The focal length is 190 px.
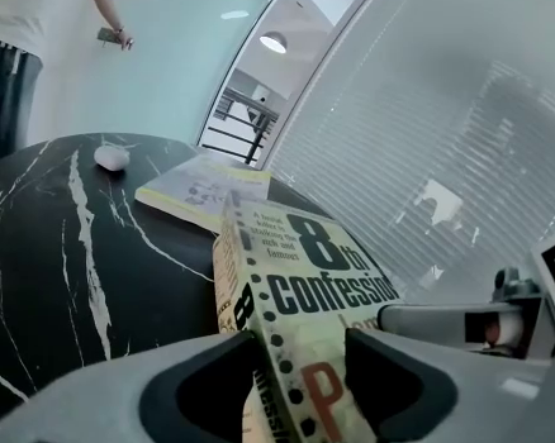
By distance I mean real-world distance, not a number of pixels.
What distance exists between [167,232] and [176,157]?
10.67 inches

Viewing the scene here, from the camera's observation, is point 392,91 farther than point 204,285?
Yes

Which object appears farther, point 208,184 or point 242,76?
point 242,76

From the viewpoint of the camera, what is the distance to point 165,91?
1120 mm

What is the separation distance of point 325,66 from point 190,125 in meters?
1.133

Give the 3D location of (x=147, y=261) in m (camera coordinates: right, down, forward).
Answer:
(-0.131, 0.037, 0.174)

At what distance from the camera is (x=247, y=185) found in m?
0.410

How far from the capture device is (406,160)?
458mm

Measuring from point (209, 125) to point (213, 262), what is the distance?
1938 millimetres

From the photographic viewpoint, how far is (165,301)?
149 millimetres

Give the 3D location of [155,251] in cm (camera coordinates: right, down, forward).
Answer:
(-13.1, 2.9, 18.9)

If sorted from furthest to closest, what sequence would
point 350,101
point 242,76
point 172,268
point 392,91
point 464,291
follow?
1. point 242,76
2. point 350,101
3. point 392,91
4. point 464,291
5. point 172,268

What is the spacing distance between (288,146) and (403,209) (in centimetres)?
51.1

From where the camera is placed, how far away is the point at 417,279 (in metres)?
0.419

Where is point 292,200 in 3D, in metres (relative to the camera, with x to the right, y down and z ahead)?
(0.039, -0.058, 0.526)

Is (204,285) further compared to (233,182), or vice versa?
(233,182)

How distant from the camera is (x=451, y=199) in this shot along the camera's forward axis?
373 mm

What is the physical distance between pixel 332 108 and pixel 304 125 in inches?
5.04

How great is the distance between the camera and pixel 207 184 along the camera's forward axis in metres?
0.338

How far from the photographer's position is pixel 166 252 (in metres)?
0.194

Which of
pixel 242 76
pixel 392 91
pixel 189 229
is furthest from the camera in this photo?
pixel 242 76

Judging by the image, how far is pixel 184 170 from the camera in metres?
0.344

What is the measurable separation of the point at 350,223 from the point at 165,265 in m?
0.521
